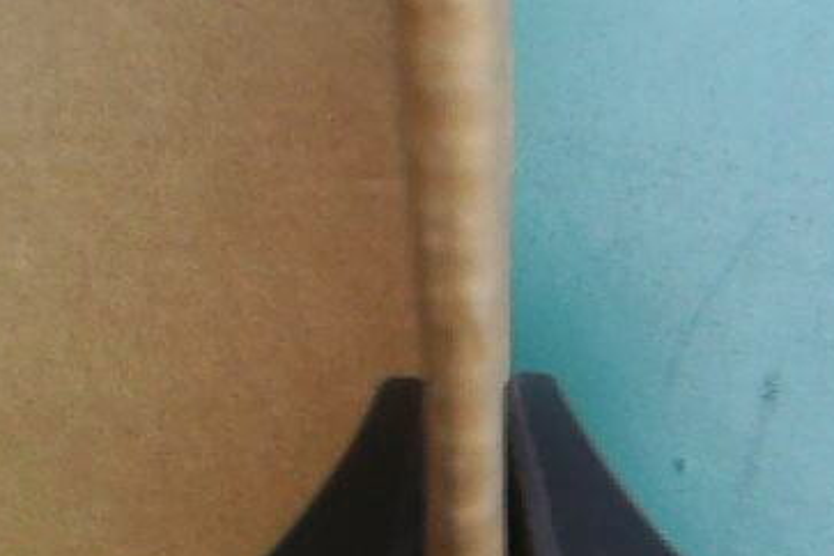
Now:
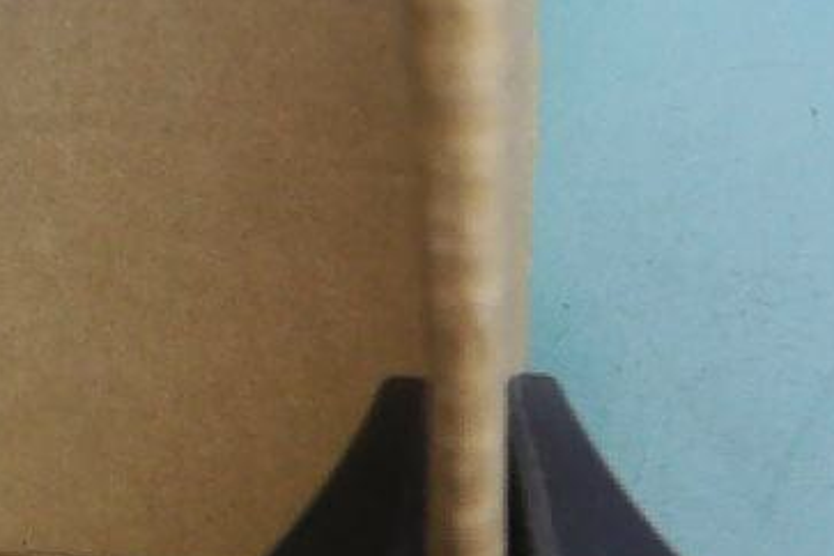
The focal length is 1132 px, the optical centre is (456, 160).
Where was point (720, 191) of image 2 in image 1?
[640, 68]
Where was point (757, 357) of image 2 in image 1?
[668, 229]
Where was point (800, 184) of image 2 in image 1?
[721, 59]
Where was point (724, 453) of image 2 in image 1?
[631, 321]
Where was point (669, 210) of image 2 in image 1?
[589, 87]
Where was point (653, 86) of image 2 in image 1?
out of view
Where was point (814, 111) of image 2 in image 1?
out of view
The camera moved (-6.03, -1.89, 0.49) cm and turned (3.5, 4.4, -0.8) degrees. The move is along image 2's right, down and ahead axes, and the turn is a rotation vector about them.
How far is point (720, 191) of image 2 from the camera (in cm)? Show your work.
Match in image 1: (640, 68)
Lens distortion: small
Corrected for the turn = (640, 68) rotated by (-3.5, -4.4, 0.8) degrees = (552, 140)
Shift in x = 552 - 720 = -168 px
Pixels from centre = 552 - 456 = 96 px
Depth = (focal length × move right - pixels from centre × move ahead) / shift = (1132 × (-6.03) - 96 × 0.49) / (-168) = (-6825.96 - 47.04) / (-168) = -6873 / (-168) = 40.9 cm
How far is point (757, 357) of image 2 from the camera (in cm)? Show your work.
Match in image 1: (668, 229)
Lens distortion: small
Corrected for the turn = (668, 229) rotated by (-3.5, -4.4, 0.8) degrees = (579, 300)
Shift in x = 579 - 757 = -178 px
Pixels from centre = 579 - 456 = 123 px
Depth = (focal length × move right - pixels from centre × move ahead) / shift = (1132 × (-6.03) - 123 × 0.49) / (-178) = (-6825.96 - 60.27) / (-178) = -6886.23 / (-178) = 38.7 cm
